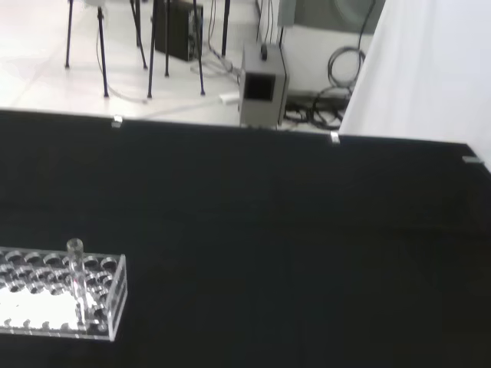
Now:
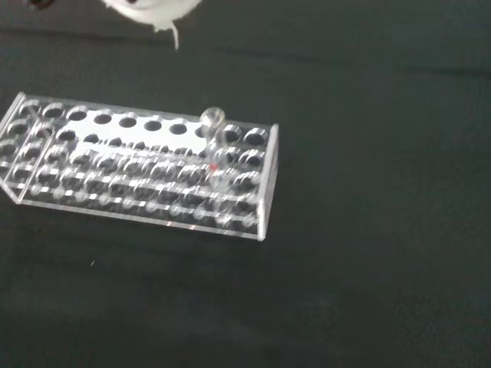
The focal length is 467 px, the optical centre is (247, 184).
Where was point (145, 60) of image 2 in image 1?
[28, 217]
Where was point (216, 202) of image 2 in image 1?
[76, 311]
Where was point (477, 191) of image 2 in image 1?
[264, 296]
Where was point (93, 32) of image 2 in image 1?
out of view
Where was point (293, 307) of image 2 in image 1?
out of view
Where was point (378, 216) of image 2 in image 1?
[198, 317]
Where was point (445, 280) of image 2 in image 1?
[240, 356]
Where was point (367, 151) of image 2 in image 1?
[193, 274]
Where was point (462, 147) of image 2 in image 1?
[256, 269]
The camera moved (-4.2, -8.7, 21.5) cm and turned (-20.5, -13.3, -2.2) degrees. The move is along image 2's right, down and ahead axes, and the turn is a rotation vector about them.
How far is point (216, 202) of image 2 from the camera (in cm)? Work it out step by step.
In image 1: (76, 311)
Lens distortion: small
Corrected for the turn = (76, 311) rotated by (20.5, 13.3, 2.2) degrees = (194, 134)
Shift in y = 134 − 202 = -68 px
Pixels from centre = 134 − 184 = -50 px
Depth = (focal length × move down − pixels from centre × move ahead) / shift = (467 × (-8.7) − (-50) × 21.5) / (-68) = (-4062.9 − (-1075)) / (-68) = -2987.9 / (-68) = 43.9 cm
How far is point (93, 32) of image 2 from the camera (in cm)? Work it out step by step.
In image 1: out of view, so can't triangulate
Depth ≈ 61.5 cm
